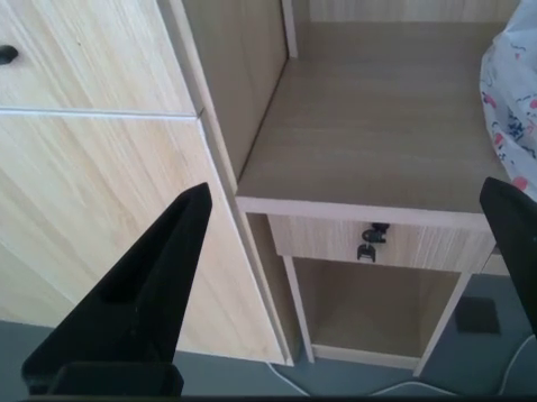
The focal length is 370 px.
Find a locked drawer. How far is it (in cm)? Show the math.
Pixel: (446, 248)
Edge pixels: (273, 235), (490, 252)
Apparent size = √((490 − 273)² + (252 − 235)²) = 218 px
Actual size ≈ 28.2 cm
Depth = focal length × actual size / apparent size = 370 × 28.2 / 218 = 47.9 cm
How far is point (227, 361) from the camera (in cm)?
94.7
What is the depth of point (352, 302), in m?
0.918
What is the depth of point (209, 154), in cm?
38.4
